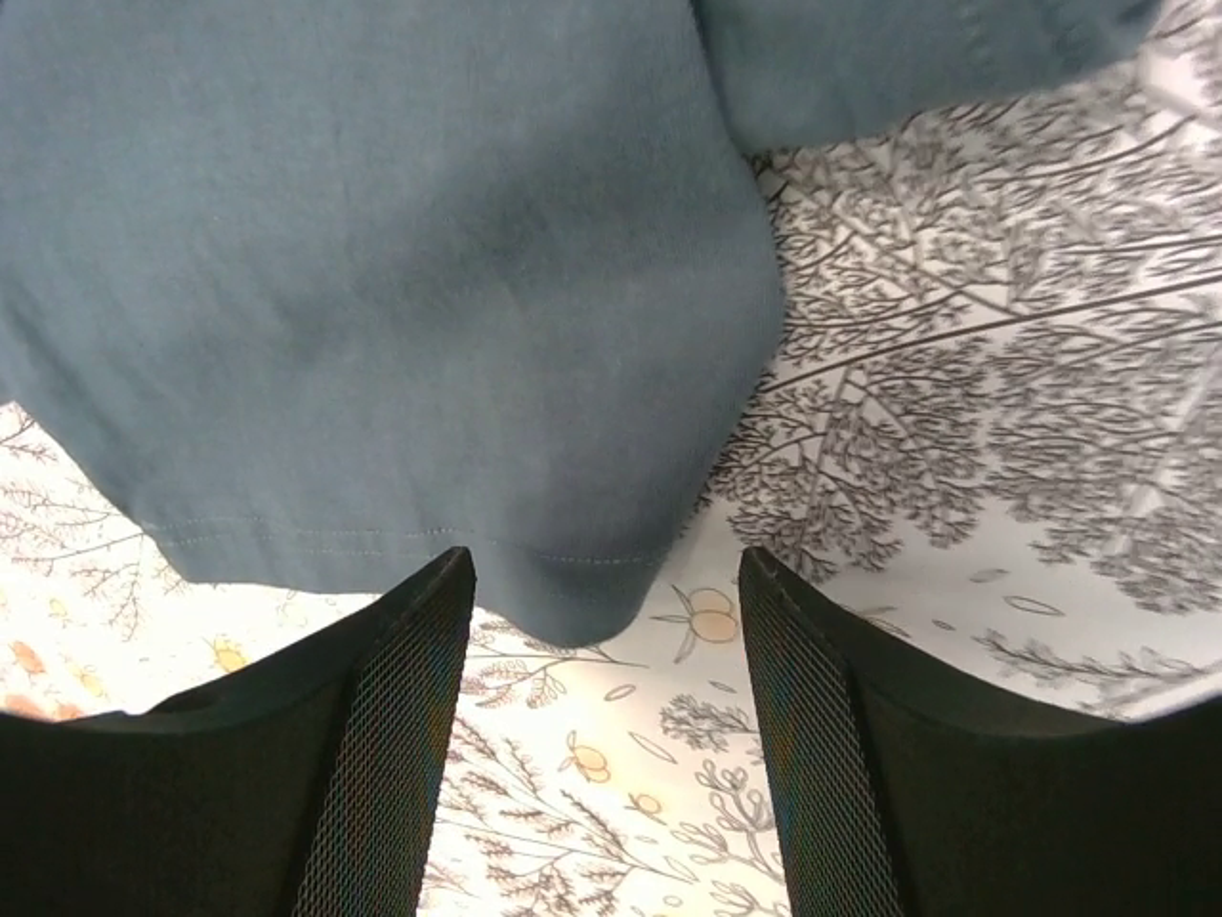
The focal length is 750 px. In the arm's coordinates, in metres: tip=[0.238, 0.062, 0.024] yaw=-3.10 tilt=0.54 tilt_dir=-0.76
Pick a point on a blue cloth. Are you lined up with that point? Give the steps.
Blue cloth: at (379, 285)
Spot straight below the gripper: (621, 540)
Gap right in the image ≈ -0.049 m
Gap up in the image ≈ 0.049 m
Image right, in the arm's axes = (cos(yaw), sin(yaw)) = (cos(-3.10), sin(-3.10)) = (-0.999, -0.042)
Image up, in the arm's axes = (-sin(yaw), cos(yaw)) = (0.042, -0.999)
Move = gap right × image right + gap up × image up = -0.049 × (-0.999, -0.042) + 0.049 × (0.042, -0.999) = (0.051, -0.047) m
Goal = tip + move = (0.238, 0.062) + (0.051, -0.047) = (0.289, 0.015) m
Length of the move = √(0.051² + (-0.047)²) = 0.069 m
Lined up (within 0.02 m)? 0.069 ≥ 0.02, so no
